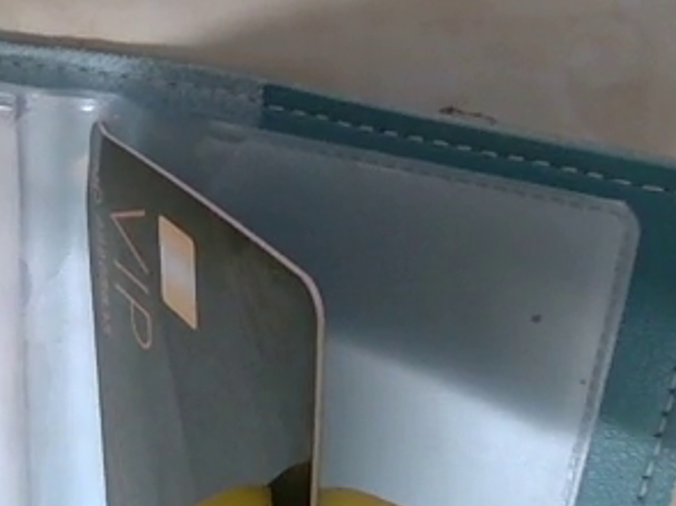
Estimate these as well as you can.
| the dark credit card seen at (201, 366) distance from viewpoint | 10.1 centimeters |
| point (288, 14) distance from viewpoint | 11.5 centimeters |
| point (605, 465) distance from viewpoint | 13.2 centimeters |
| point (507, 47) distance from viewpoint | 11.5 centimeters |
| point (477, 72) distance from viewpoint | 11.7 centimeters |
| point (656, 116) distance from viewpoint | 11.8 centimeters |
